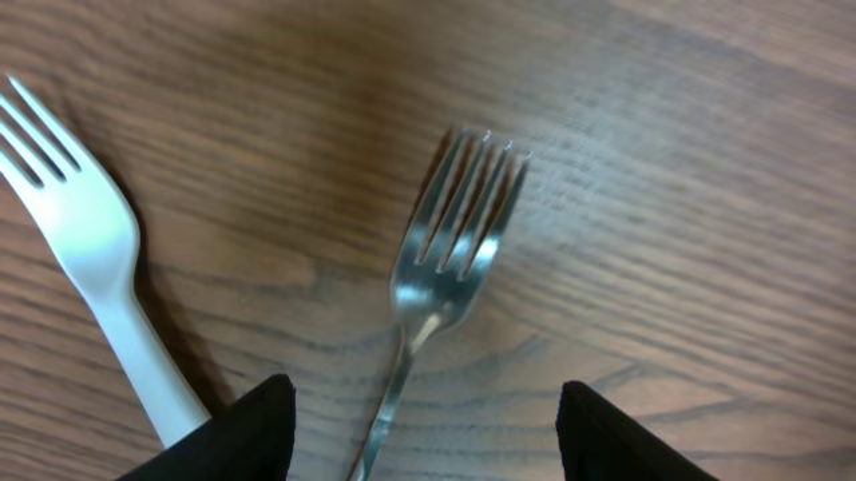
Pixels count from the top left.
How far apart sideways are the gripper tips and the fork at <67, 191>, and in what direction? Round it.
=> Left by 0.10 m
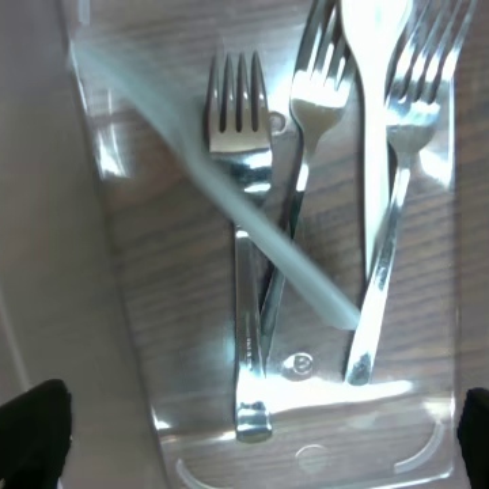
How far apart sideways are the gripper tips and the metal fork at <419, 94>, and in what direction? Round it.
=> Right by 0.07 m
